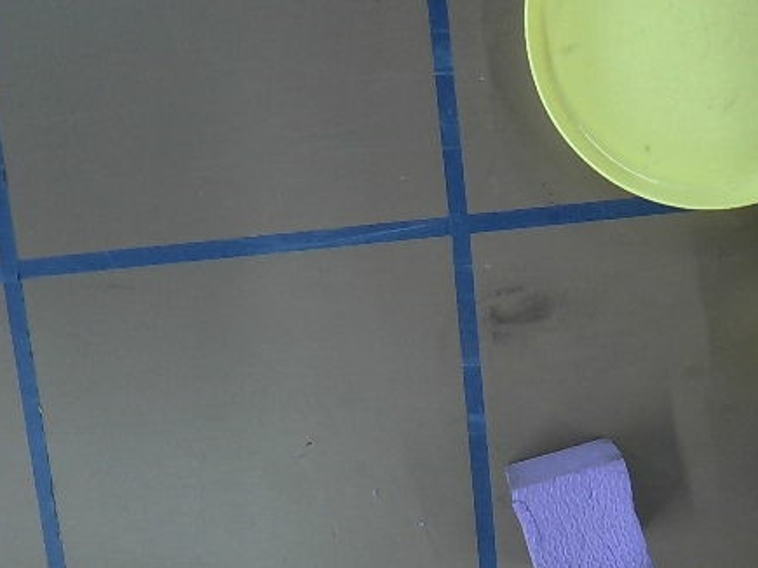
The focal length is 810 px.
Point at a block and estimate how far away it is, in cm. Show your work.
Position in the image: (570, 495)
Edges: (525, 535), (632, 505)
Apparent size = √((632 - 525)² + (535 - 505)²) = 111 px
True size ≈ 5.2 cm
Distance from the camera = focal length · true size / apparent size = 810 · 5.2 / 111 = 37.9 cm
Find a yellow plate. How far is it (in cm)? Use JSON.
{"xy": [710, 98], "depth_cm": 40.6}
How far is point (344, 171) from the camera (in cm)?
41.9
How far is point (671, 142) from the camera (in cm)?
40.9
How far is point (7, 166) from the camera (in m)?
0.424
